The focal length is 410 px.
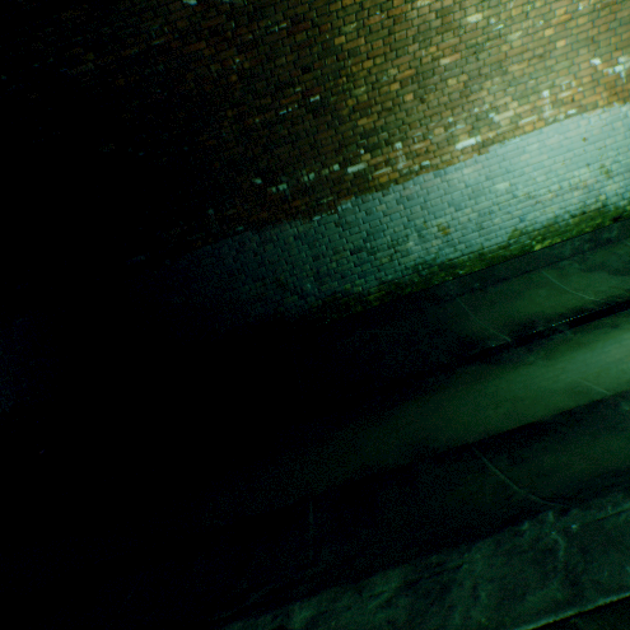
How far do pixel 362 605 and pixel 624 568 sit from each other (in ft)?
3.16

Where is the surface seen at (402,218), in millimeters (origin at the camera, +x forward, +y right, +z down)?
(5898, 1278, -1428)

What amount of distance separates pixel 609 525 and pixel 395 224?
475 cm

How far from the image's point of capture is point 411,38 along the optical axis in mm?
5092

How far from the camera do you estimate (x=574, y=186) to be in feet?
19.6

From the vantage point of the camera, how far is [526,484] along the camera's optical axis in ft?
7.99

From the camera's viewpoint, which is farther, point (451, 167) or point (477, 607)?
point (451, 167)

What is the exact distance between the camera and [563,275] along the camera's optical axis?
5729 millimetres

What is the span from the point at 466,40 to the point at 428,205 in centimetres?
215

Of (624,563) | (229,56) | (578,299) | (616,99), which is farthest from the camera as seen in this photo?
(616,99)

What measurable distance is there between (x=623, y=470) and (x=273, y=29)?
5.22m

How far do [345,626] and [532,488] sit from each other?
1.33m

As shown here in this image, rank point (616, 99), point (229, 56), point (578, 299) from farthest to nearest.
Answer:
1. point (616, 99)
2. point (578, 299)
3. point (229, 56)

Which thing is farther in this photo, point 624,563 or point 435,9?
point 435,9

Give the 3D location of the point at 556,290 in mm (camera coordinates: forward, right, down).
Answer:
(5515, 3228, -345)

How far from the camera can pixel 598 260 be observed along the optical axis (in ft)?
18.9

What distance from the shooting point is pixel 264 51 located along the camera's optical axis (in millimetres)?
4766

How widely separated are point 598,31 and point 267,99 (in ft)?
15.2

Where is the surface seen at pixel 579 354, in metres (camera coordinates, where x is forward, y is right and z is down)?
(4.14, 2.63, 0.38)

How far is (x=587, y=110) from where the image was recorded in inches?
227

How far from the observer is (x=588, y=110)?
5.78m

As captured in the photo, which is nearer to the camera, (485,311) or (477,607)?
(477,607)

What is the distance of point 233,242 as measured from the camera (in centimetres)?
581
